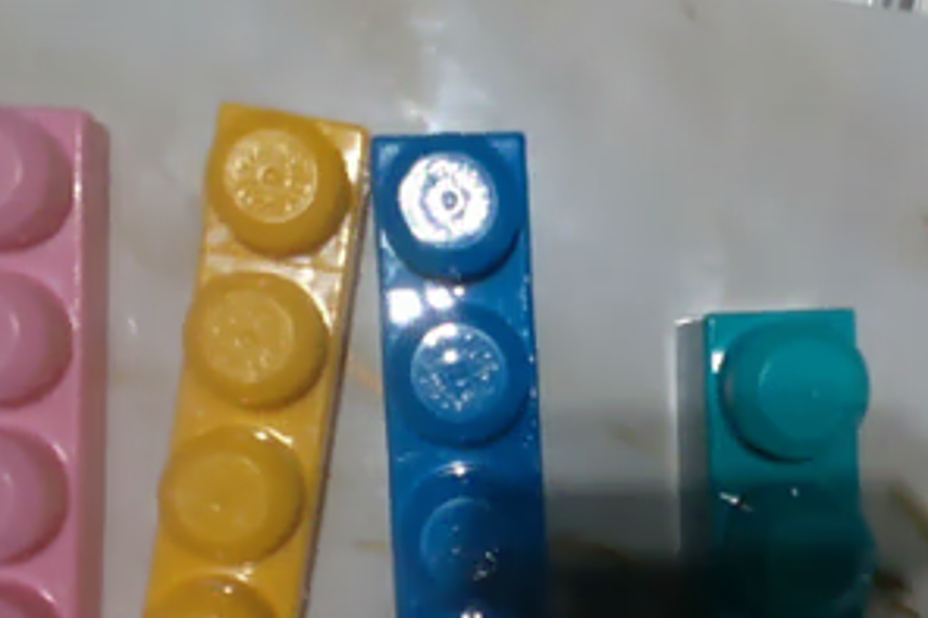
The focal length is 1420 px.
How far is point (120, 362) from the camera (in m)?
0.313
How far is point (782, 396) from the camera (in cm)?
27.4
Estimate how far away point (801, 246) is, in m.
0.324
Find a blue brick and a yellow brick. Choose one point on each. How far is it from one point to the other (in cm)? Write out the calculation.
Blue brick: at (449, 180), depth ~ 26.6 cm
Yellow brick: at (280, 186), depth ~ 27.9 cm
Gap across the image ~ 3.4 cm
Depth gap = 27.9 - 26.6 = 1.3 cm
Distance = sqrt(gap across the image**2 + depth gap**2) = sqrt(3.4**2 + 1.3**2) = 3.6 cm
